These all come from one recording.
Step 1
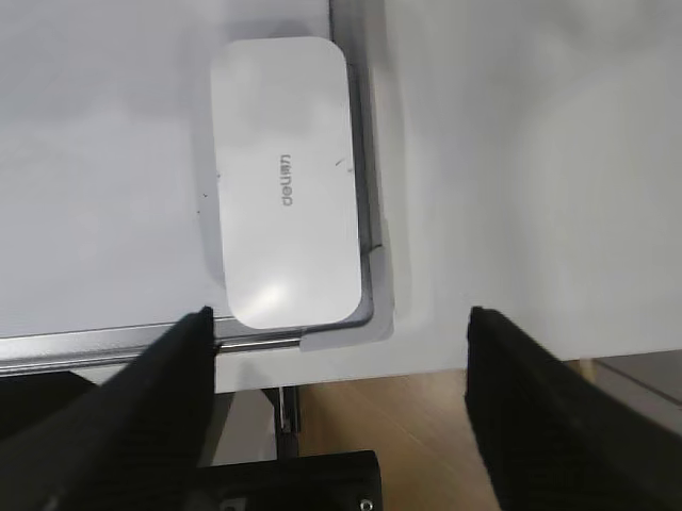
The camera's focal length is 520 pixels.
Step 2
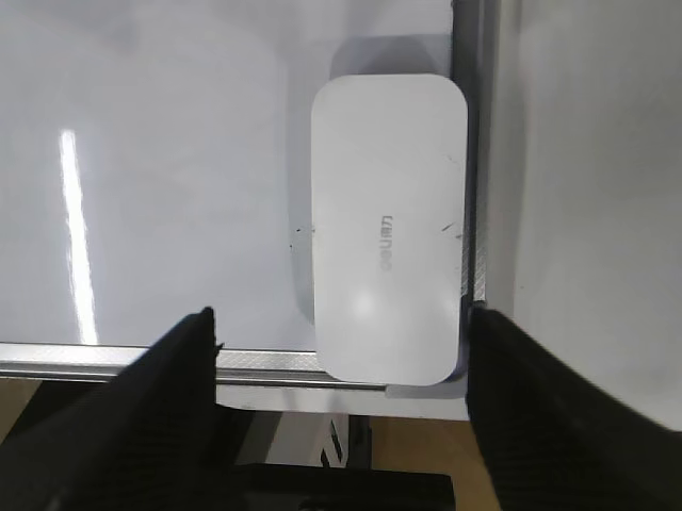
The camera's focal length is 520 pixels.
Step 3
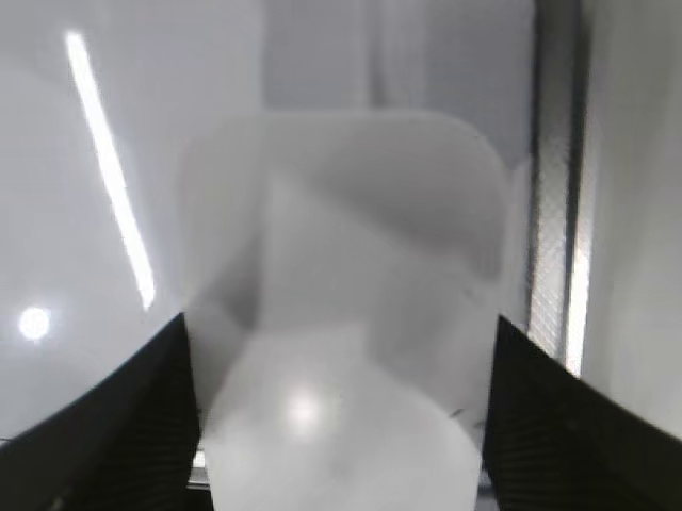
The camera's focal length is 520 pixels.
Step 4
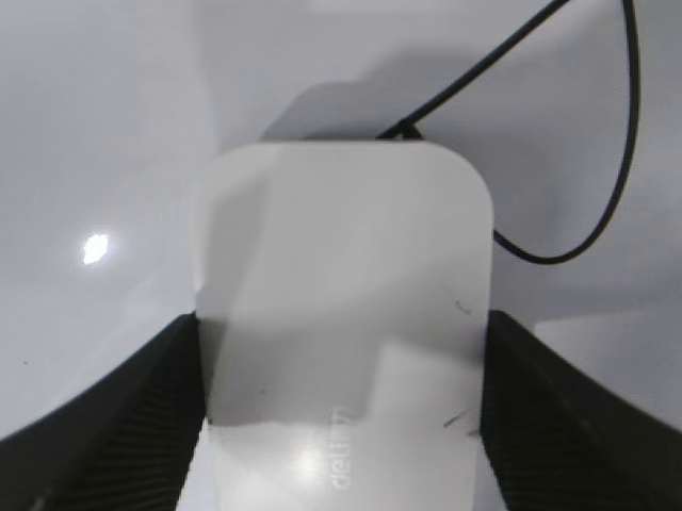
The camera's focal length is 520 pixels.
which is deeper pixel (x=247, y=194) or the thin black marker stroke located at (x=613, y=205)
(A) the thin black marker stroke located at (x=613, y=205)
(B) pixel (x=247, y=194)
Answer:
(A) the thin black marker stroke located at (x=613, y=205)
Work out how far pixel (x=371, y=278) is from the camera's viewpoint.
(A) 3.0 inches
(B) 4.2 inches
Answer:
(B) 4.2 inches
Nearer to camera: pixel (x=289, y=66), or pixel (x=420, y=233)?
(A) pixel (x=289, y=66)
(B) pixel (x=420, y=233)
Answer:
(B) pixel (x=420, y=233)
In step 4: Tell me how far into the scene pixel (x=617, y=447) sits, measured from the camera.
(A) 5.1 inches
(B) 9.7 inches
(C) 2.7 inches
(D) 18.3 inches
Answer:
(C) 2.7 inches
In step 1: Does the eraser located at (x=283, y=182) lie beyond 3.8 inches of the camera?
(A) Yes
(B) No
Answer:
(A) Yes
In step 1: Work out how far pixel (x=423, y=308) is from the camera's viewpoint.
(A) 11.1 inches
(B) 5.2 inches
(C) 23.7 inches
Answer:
(A) 11.1 inches
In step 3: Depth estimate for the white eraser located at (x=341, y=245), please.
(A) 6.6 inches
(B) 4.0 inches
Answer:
(B) 4.0 inches
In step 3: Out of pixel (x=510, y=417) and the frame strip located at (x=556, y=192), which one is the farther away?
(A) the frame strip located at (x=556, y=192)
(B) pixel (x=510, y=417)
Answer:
(A) the frame strip located at (x=556, y=192)
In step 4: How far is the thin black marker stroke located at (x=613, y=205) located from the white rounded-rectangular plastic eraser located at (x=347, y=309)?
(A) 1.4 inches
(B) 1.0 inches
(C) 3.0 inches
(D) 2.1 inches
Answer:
(C) 3.0 inches
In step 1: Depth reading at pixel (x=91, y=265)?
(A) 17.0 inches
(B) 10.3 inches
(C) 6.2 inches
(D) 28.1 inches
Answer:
(B) 10.3 inches
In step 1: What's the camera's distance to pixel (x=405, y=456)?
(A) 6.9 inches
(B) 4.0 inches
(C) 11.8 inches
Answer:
(C) 11.8 inches
